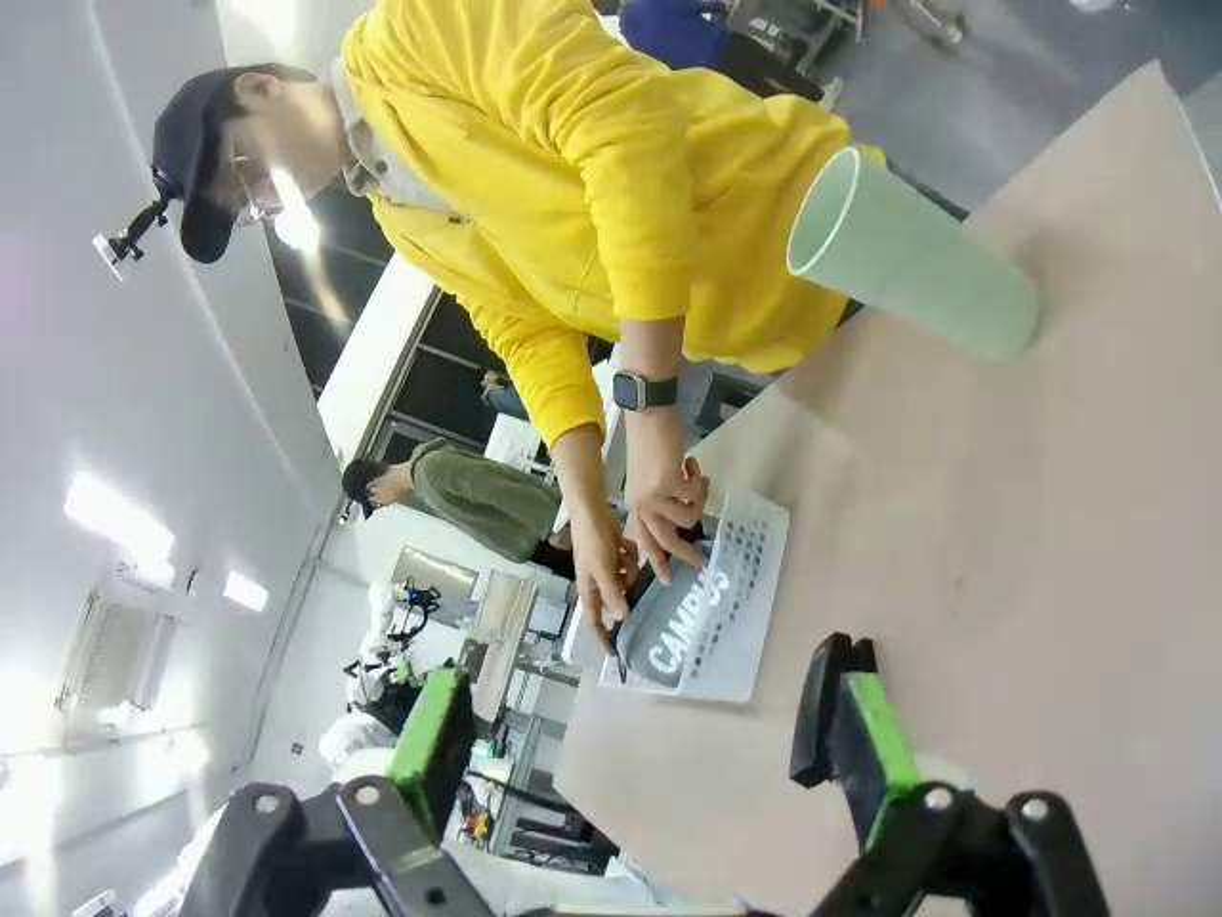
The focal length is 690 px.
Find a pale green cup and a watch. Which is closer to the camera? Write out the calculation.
Pale green cup: at (871, 239), depth ≈ 35.2 cm
Watch: at (634, 392), depth ≈ 66.6 cm
Depths: 35.2 < 66.6
Closer to the camera: pale green cup
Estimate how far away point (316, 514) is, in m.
5.532
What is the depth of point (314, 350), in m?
5.566
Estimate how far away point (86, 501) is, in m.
2.094
